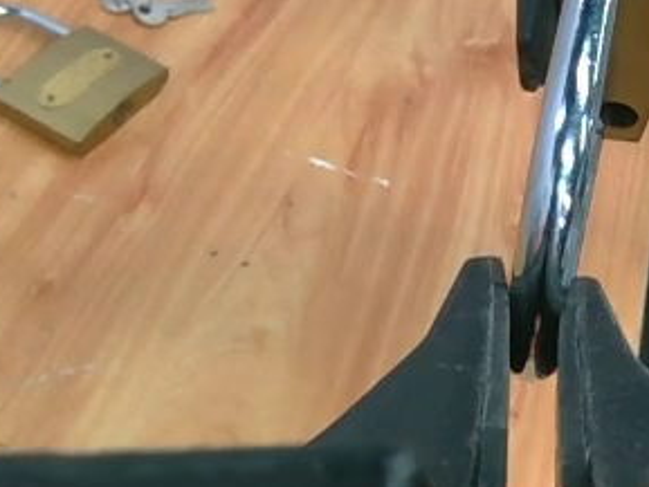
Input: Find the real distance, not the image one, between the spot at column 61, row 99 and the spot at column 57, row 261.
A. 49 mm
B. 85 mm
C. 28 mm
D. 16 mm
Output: B
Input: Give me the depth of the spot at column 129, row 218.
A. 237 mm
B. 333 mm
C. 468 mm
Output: C
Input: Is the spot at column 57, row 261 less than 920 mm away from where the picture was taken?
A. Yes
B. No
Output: A
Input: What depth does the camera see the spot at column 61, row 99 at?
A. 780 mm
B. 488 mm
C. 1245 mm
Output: B
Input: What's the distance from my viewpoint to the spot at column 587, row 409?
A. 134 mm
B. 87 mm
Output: B
